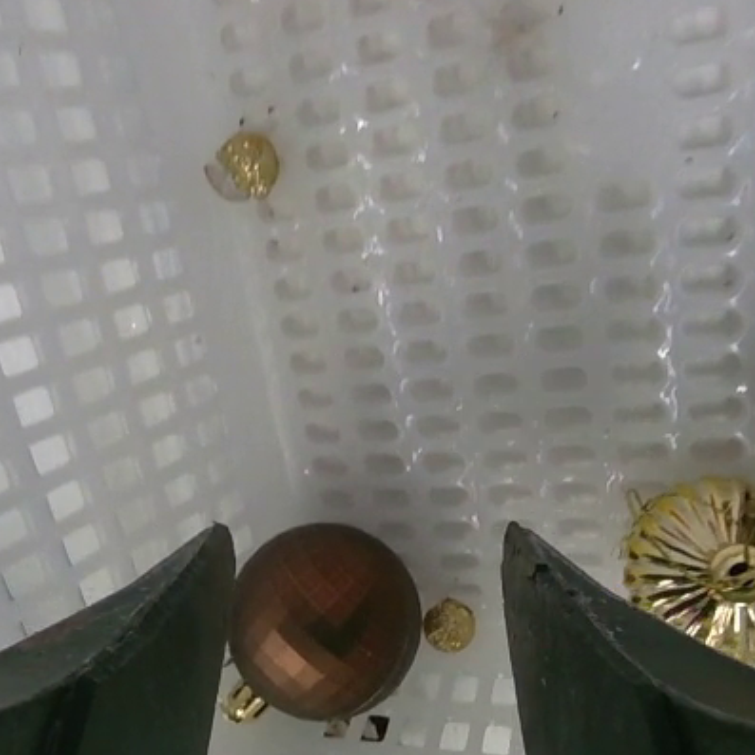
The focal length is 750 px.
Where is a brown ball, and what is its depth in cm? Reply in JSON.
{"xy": [326, 615], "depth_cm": 16.9}
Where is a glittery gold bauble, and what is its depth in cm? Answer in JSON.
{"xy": [723, 563], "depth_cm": 15.2}
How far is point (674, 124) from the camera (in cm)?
14.7
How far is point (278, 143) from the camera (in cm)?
17.4
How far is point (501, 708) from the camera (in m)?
0.19
